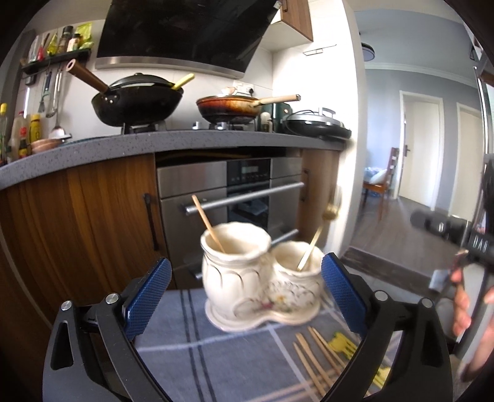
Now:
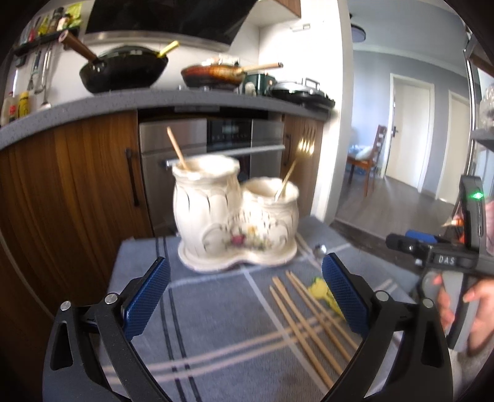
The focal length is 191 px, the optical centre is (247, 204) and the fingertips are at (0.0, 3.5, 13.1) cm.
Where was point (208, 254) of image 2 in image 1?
[237, 318]
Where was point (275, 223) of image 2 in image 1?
[303, 292]
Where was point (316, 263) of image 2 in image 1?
[336, 316]
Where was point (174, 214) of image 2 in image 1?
[205, 283]
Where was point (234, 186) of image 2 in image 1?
[265, 262]
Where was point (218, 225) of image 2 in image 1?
[249, 299]
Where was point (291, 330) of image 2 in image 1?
[312, 381]
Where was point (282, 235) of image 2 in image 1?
[309, 301]
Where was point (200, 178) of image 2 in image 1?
[233, 260]
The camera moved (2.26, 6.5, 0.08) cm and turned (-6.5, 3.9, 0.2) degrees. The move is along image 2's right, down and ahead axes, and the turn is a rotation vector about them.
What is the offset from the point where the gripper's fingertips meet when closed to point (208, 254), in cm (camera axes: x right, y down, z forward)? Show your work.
In image 1: (237, 318)
Lens distortion: too large to triangulate
Estimated depth ≈ 24.5 cm
Right of the camera ≈ -5.1 cm
Down from the camera ≈ 6.6 cm
From the fingertips = (right, down, depth) - fingertips = (-5.1, 6.6, 24.5) - (0.0, 3.5, 13.1) = (-5.1, 3.1, 11.4) cm
Would closing now pinch that exact spot? no
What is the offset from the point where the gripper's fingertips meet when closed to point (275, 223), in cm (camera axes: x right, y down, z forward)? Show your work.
In image 1: (303, 292)
Lens distortion: too large to triangulate
Estimated depth ≈ 23.7 cm
Right of the camera = (x - centre x) × depth / focal length = (275 - 247) × 23.7 / 191 = 3.5 cm
Down from the camera = (y - centre y) × depth / focal length = (223 - 204) × 23.7 / 191 = 2.4 cm
From the fingertips = (right, down, depth) - fingertips = (3.5, 2.4, 23.7) - (0.0, 3.5, 13.1) = (3.5, -1.1, 10.6) cm
Would closing now pinch that exact spot? no
